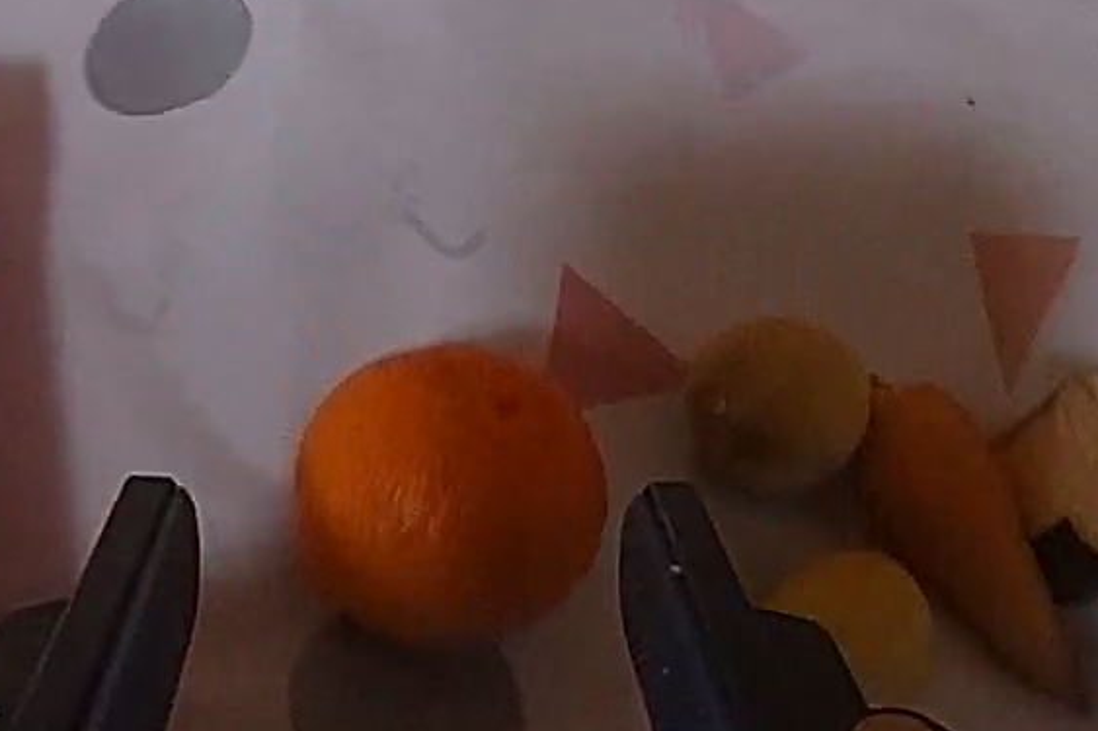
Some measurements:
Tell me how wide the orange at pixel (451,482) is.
0.037 meters

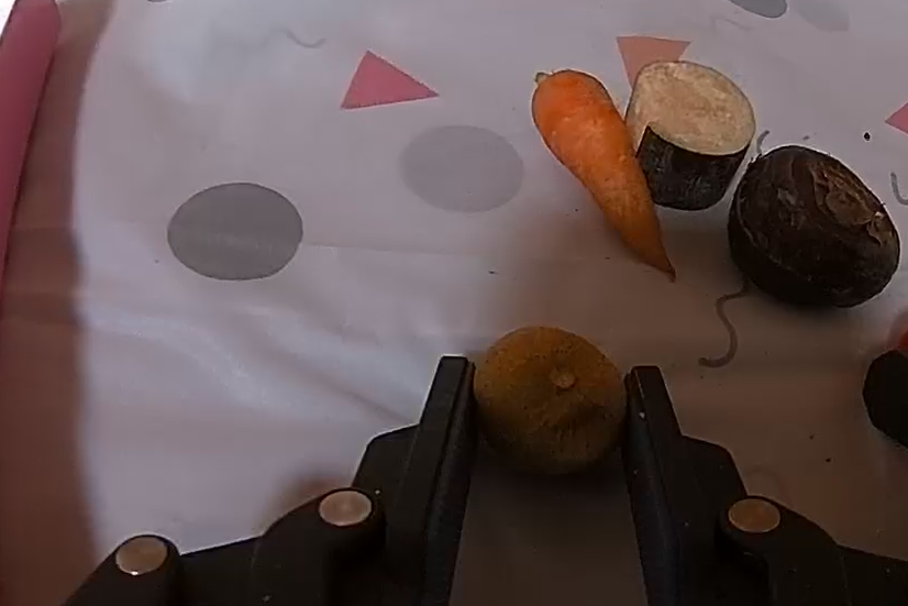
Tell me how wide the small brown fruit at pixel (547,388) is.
0.025 meters

